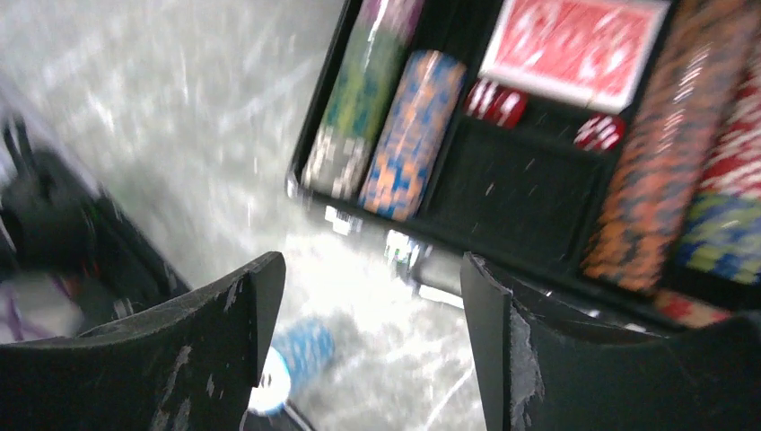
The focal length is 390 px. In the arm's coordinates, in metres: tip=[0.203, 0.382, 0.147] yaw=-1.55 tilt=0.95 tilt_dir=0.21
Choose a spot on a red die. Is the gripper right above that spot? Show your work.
Red die: at (600, 132)
Spot straight below the gripper: (421, 251)
Gap right in the image ~ 0.110 m
Gap up in the image ~ 0.073 m
Image right, in the arm's axes = (cos(yaw), sin(yaw)) = (cos(-1.55), sin(-1.55)) = (0.021, -1.000)
Image up, in the arm's axes = (-sin(yaw), cos(yaw)) = (1.000, 0.021)
Move = gap right * image right + gap up * image up = 0.110 * (0.021, -1.000) + 0.073 * (1.000, 0.021) = (0.075, -0.108) m
Goal = tip + move = (0.203, 0.382) + (0.075, -0.108) = (0.278, 0.274) m
Distance to move = sqrt(0.075**2 + (-0.108)**2) = 0.131 m
Lined up (within 0.02 m)? 0.131 >= 0.02, so no
